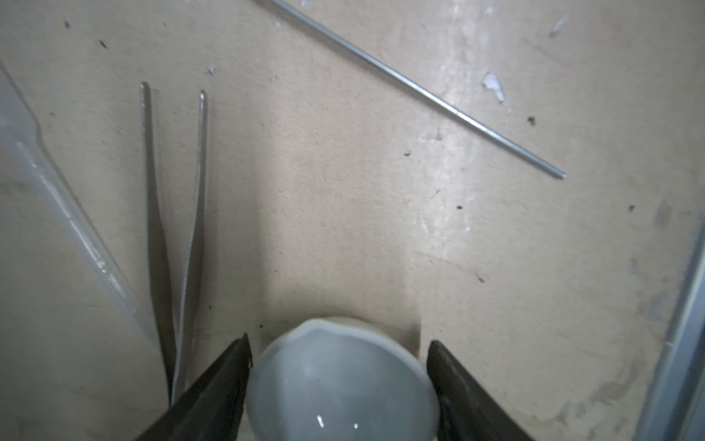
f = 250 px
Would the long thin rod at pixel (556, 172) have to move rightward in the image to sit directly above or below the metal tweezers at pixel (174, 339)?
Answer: no
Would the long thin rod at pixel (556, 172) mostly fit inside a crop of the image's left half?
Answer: no
